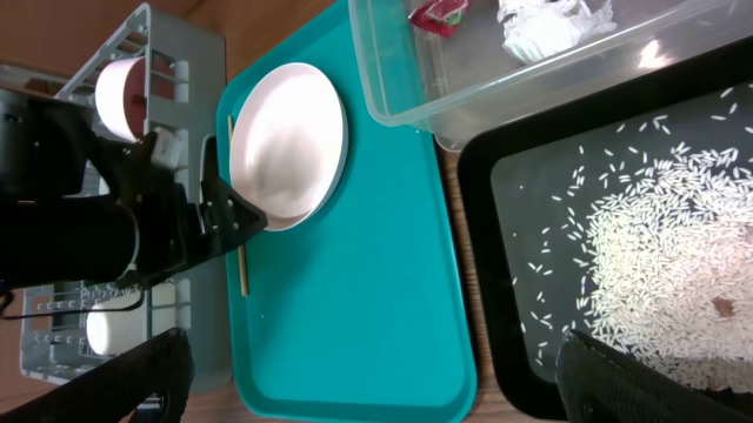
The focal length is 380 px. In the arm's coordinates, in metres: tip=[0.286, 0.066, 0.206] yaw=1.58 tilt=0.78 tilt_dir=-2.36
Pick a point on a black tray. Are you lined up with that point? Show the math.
Black tray: pixel (720, 69)
Where the gripper would land if it went straight down: (546, 285)
Gap right in the picture ≈ 0.097 m
Gap up in the picture ≈ 0.122 m
Picture right, in the arm's axes = (cos(yaw), sin(yaw)) = (cos(1.58), sin(1.58)) = (-0.009, 1.000)
Picture up, in the arm's axes = (-sin(yaw), cos(yaw)) = (-1.000, -0.009)
Move = gap right × picture right + gap up × picture up = 0.097 × (-0.009, 1.000) + 0.122 × (-1.000, -0.009) = (-0.123, 0.096) m
Goal = tip + move = (0.286, 0.066) + (-0.123, 0.096) = (0.163, 0.162) m
Length of the move = √((-0.123)² + 0.096²) = 0.156 m
Lined up (within 0.02 m)? 0.156 ≥ 0.02, so no
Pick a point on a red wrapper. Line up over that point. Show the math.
Red wrapper: pixel (435, 21)
Where the gripper would land if it went straight down: (546, 285)
Gap right in the picture ≈ -0.068 m
Gap up in the picture ≈ 0.207 m
Picture right, in the arm's axes = (cos(yaw), sin(yaw)) = (cos(1.58), sin(1.58)) = (-0.009, 1.000)
Picture up, in the arm's axes = (-sin(yaw), cos(yaw)) = (-1.000, -0.009)
Move = gap right × picture right + gap up × picture up = -0.068 × (-0.009, 1.000) + 0.207 × (-1.000, -0.009) = (-0.206, -0.070) m
Goal = tip + move = (0.286, 0.066) + (-0.206, -0.070) = (0.080, -0.004) m
Length of the move = √((-0.206)² + (-0.070)²) = 0.218 m
Already lined up (within 0.02 m)? 0.218 ≥ 0.02, so no
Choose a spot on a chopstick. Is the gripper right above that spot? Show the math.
Chopstick: pixel (244, 277)
Where the gripper would land if it went straight down: (546, 285)
Gap right in the picture ≈ -0.344 m
Gap up in the picture ≈ -0.011 m, ignoring height (the point only appears above the landing spot because of the viewpoint)
Picture right, in the arm's axes = (cos(yaw), sin(yaw)) = (cos(1.58), sin(1.58)) = (-0.009, 1.000)
Picture up, in the arm's axes = (-sin(yaw), cos(yaw)) = (-1.000, -0.009)
Move = gap right × picture right + gap up × picture up = -0.344 × (-0.009, 1.000) + (-0.011) × (-1.000, -0.009) = (0.014, -0.344) m
Goal = tip + move = (0.286, 0.066) + (0.014, -0.344) = (0.300, -0.278) m
Length of the move = √(0.014² + (-0.344)²) = 0.344 m
Lined up (within 0.02 m)? 0.344 ≥ 0.02, so no
